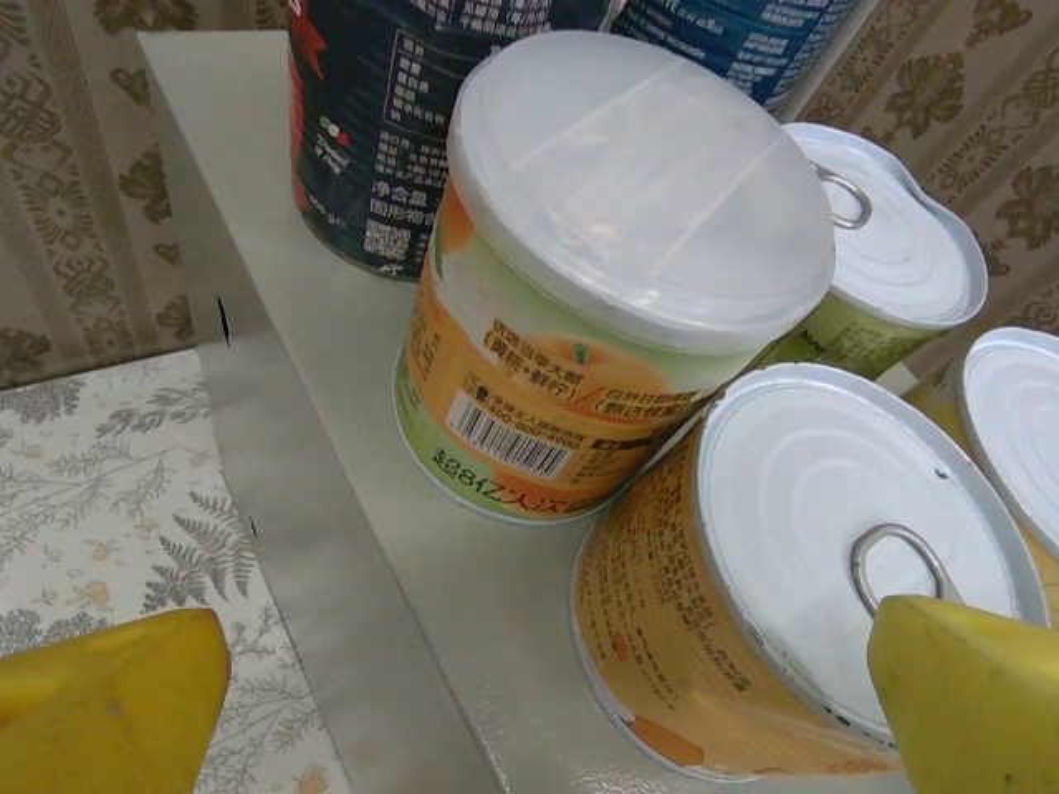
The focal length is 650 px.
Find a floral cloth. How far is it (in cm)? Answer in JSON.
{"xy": [100, 480], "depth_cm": 46.5}
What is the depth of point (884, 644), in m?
0.09
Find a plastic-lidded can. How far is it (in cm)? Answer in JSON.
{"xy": [613, 282], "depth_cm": 9.6}
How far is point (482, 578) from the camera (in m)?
0.15
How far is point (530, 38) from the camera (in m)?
0.12
